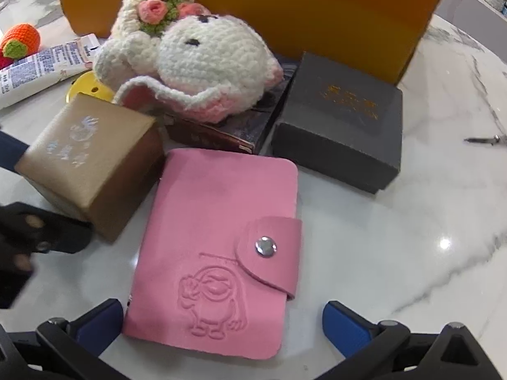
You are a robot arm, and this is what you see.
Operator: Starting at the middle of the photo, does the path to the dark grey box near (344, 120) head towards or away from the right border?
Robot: towards
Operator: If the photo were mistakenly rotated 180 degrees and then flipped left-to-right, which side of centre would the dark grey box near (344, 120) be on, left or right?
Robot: right
